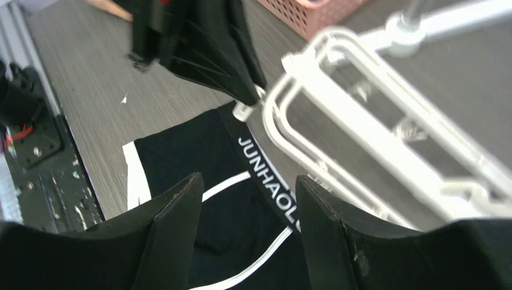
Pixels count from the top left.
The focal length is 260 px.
**From the TCP, which is closer: the underwear or the pink perforated basket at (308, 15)? Format: JSON**
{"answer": "underwear"}

